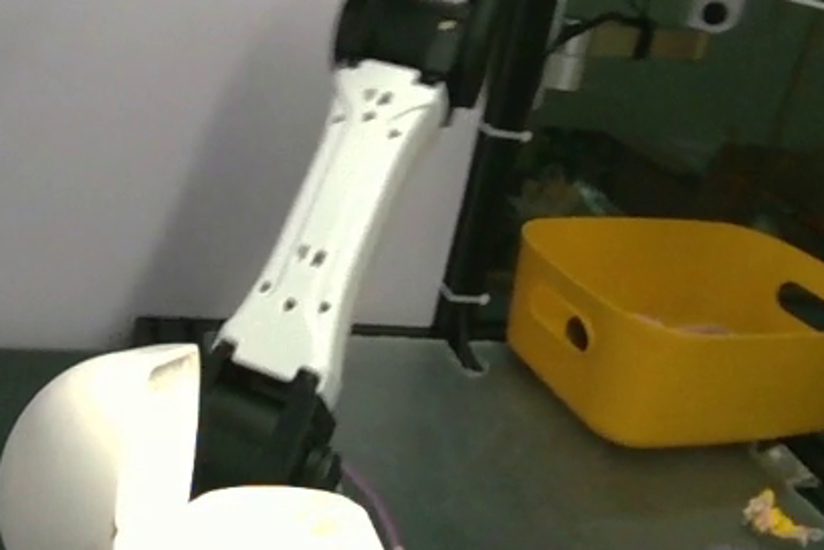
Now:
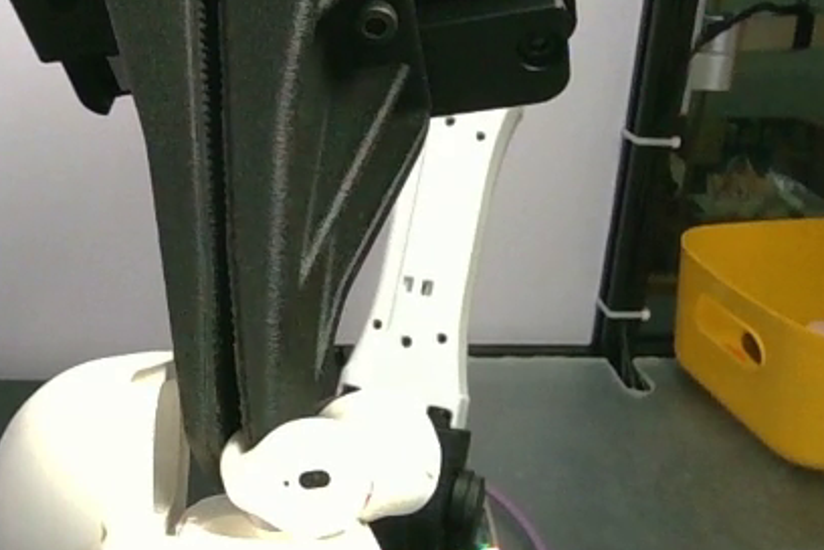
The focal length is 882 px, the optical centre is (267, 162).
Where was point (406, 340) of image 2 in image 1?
[290, 305]
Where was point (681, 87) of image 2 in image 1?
[535, 85]
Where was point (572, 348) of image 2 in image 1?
[414, 330]
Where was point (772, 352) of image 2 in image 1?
[598, 337]
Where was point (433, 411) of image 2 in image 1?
[302, 373]
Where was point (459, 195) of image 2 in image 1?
[342, 164]
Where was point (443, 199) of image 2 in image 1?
[326, 167]
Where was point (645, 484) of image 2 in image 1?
[479, 458]
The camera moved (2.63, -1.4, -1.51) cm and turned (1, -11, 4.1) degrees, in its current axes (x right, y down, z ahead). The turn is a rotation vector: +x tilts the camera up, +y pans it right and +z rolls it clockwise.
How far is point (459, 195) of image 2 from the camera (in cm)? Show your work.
Match in image 1: (342, 164)
Lens distortion: small
With the camera's turn undone = (342, 164) rotated by (-1, 11, -4.1) degrees = (518, 168)
Disparity in x = 518 - 459 = 59 px
Pixels from centre = 518 - 267 = 251 px
Depth = (focal length * move right - pixels from centre * move ahead) / disparity = (882 * 2.63 - 251 * (-1.51)) / 59 = (2319.66 - (-379.01)) / 59 = 2698.67 / 59 = 45.7 cm
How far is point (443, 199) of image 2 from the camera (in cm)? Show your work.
Match in image 1: (326, 167)
Lens distortion: small
With the camera's turn undone = (326, 167) rotated by (-1, 11, -4.1) degrees = (501, 172)
Disparity in x = 501 - 443 = 58 px
Pixels from centre = 501 - 267 = 234 px
Depth = (focal length * move right - pixels from centre * move ahead) / disparity = (882 * 2.63 - 234 * (-1.51)) / 58 = (2319.66 - (-353.34)) / 58 = 2673 / 58 = 46.1 cm
